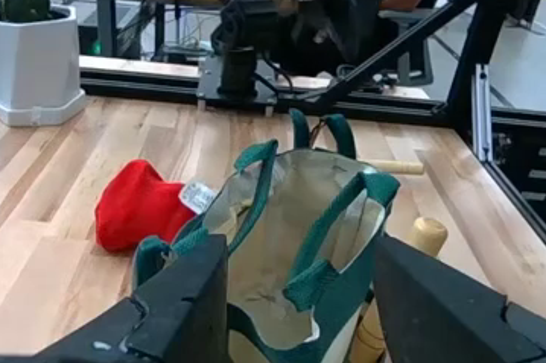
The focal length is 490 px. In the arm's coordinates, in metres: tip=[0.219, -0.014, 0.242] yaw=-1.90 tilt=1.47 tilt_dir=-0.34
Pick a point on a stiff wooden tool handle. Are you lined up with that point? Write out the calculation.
Stiff wooden tool handle: pixel (428, 233)
Going straight down, the gripper lands: below the image
Gap right in the image ~ 0.076 m
Gap up in the image ~ 0.106 m
Image right, in the arm's axes = (cos(yaw), sin(yaw)) = (cos(-1.90), sin(-1.90)) = (-0.323, -0.946)
Image up, in the arm's axes = (-sin(yaw), cos(yaw)) = (0.946, -0.323)
Move = gap right * image right + gap up * image up = 0.076 * (-0.323, -0.946) + 0.106 * (0.946, -0.323) = (0.076, -0.106) m
Goal = tip + move = (0.219, -0.014) + (0.076, -0.106) = (0.295, -0.120) m
Distance to move = sqrt(0.076**2 + (-0.106)**2) = 0.130 m
Lined up (within 0.02 m)? 0.130 >= 0.02, so no
